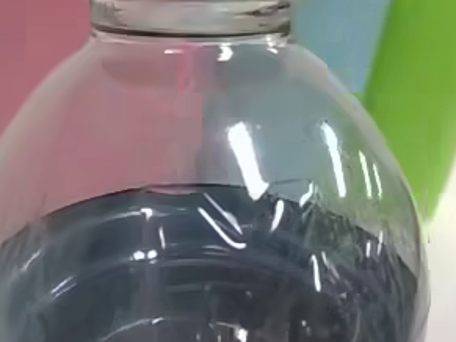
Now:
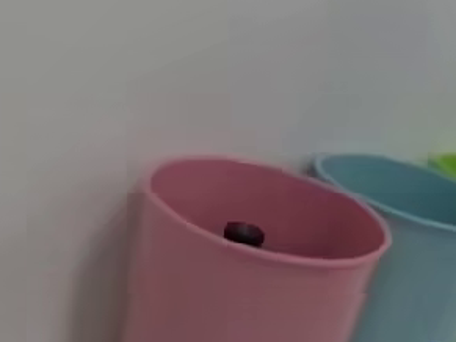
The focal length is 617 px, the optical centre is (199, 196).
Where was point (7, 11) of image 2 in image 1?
out of view
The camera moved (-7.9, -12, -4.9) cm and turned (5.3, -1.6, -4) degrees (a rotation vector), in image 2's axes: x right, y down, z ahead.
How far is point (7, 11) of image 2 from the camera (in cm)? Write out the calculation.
Match in image 1: out of view, so can't triangulate
Depth by eye ≈ 34.6 cm
